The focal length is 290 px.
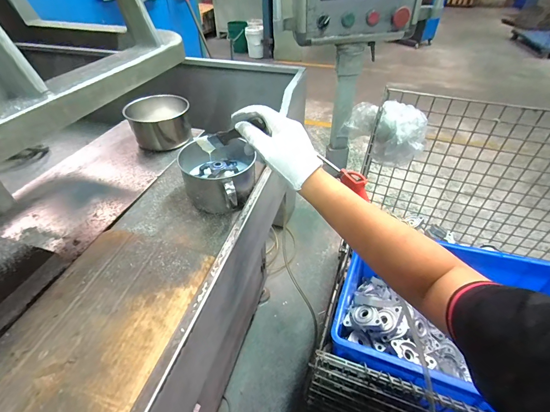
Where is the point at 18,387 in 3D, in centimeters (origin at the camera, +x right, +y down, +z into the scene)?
(-26.4, 18.7, 29.7)

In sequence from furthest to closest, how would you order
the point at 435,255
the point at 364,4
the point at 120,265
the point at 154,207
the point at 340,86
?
1. the point at 340,86
2. the point at 364,4
3. the point at 154,207
4. the point at 120,265
5. the point at 435,255

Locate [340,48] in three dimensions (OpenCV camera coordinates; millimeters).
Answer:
(170, -408, 748)

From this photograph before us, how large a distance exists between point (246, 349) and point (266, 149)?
3.346 ft

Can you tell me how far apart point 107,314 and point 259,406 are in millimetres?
885

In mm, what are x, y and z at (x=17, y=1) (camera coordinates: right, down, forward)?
(-465, -370, 521)

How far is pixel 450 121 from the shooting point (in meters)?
0.976

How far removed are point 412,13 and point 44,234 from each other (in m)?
0.897

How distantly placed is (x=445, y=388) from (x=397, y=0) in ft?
2.846

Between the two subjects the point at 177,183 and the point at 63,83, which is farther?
the point at 177,183

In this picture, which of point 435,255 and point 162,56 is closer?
point 435,255

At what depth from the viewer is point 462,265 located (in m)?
0.362

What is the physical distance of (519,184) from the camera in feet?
3.671

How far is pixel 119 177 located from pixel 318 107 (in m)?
2.421

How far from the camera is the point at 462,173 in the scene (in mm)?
1073

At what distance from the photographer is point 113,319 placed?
0.353 metres

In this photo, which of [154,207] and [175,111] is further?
[175,111]

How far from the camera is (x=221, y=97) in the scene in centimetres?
87.4

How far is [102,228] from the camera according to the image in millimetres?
507

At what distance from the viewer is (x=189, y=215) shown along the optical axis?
1.706ft

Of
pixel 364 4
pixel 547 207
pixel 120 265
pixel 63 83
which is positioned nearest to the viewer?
pixel 63 83

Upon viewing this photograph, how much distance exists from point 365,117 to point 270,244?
903mm

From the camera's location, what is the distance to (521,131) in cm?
93.4
